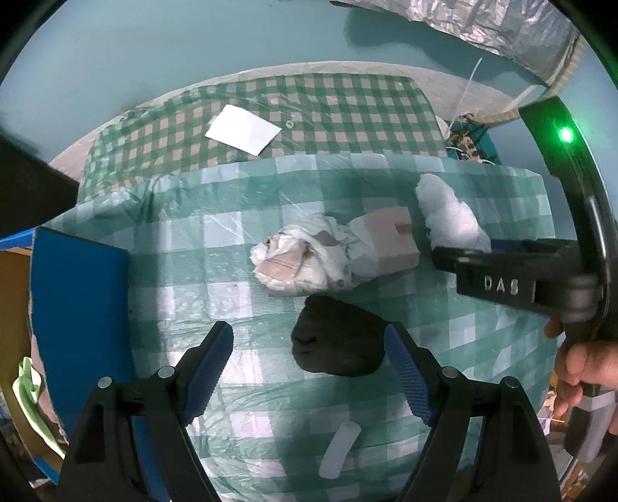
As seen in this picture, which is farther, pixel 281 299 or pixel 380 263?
pixel 281 299

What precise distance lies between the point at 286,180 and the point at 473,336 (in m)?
0.241

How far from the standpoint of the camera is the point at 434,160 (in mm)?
210

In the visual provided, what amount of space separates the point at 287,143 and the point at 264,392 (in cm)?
56.6

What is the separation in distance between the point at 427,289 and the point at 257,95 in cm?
66.1

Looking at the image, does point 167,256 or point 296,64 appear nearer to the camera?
point 167,256

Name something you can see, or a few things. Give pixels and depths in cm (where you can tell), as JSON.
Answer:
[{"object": "tan box", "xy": [390, 239], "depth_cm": 15.7}, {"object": "green checked cloth", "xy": [216, 239], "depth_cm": 19.0}, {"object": "small white tube", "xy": [340, 450], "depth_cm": 16.6}, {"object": "white plastic bag", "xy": [448, 216], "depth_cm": 16.4}, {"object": "blue board", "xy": [77, 309]}]

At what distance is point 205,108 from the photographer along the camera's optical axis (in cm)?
55.3

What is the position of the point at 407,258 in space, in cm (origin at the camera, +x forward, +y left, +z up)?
(15.6, -7.0, 0.1)

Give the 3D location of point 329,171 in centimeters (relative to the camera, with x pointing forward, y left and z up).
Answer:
(20.2, -2.0, 7.9)

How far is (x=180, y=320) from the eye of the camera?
0.589 feet

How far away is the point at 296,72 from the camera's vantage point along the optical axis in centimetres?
55.9

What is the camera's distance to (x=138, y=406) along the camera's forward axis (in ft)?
0.179

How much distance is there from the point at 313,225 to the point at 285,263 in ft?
0.108

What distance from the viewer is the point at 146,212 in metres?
0.187

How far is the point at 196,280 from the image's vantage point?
0.185 m

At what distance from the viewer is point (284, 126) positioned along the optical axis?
0.563 m
